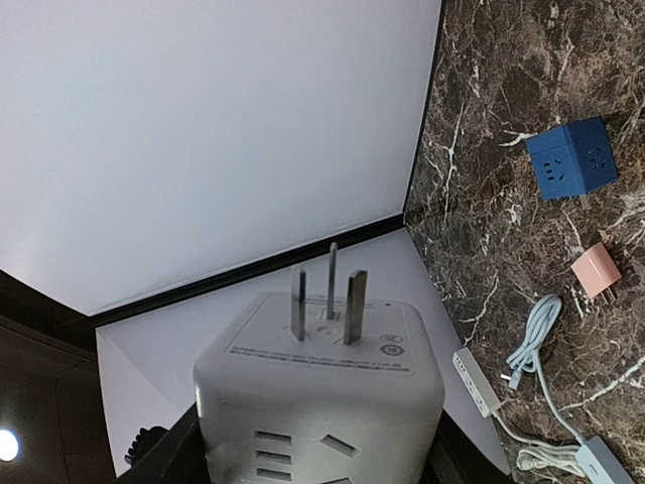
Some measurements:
How far does the point at (177, 300) sit from the cube near (320, 373), in millimetres? Format: JSON
Answer:
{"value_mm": 909}
How far does the point at (576, 84) sit from the point at (528, 226), in millimetres? Format: JSON
Answer:
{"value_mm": 198}
How far does the point at (168, 375) sit from the point at (260, 443), in millimetres? Format: JSON
Answer:
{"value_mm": 862}
How far does the point at (488, 87) sit from the point at (413, 366), in millimetres? Format: JSON
Answer:
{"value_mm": 415}
Distance from camera to the point at (177, 300) minus distance to the point at (413, 366): what is it, in millimetres? Format: JSON
Answer:
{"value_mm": 816}
Find the depth of the cube near (320, 373). I need it in millimetres. Format: JSON
Answer:
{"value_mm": 68}
Estimate the camera's range to the point at (168, 375). I need it in millimetres. Format: JSON
Answer:
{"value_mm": 792}
ok so the point at (488, 87) and the point at (576, 84), which one is further away from the camera in this shot
Format: JSON
Answer:
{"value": "point at (488, 87)"}
